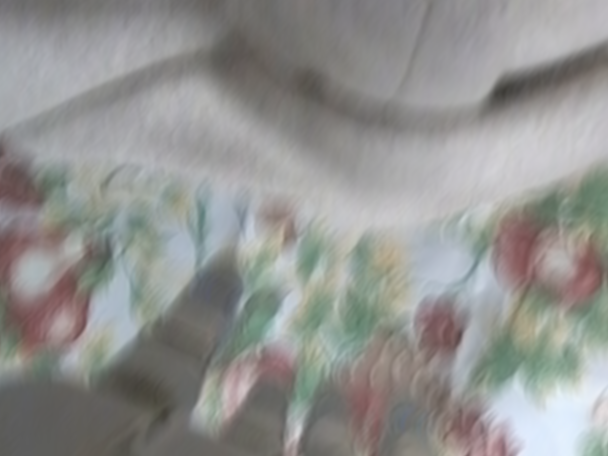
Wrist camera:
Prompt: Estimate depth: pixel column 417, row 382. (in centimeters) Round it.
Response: The camera is 49 centimeters from pixel column 417, row 382.

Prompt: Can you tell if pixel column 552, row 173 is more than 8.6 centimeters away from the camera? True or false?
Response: true

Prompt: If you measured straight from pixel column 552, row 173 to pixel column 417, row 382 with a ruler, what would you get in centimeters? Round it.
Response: Around 31 centimeters, point to point.

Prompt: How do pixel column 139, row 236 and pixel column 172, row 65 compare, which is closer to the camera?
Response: Pixel column 172, row 65 is closer to the camera.

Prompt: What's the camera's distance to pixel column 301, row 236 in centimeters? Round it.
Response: Looks like 50 centimeters.

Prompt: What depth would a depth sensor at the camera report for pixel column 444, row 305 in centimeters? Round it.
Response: I'd say 49 centimeters.

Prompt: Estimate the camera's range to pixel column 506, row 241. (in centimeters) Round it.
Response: Close to 48 centimeters.

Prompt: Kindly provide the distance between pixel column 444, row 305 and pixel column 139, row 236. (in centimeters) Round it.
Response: My estimate is 24 centimeters.

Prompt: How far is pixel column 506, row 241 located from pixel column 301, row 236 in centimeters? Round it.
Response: I get 17 centimeters.

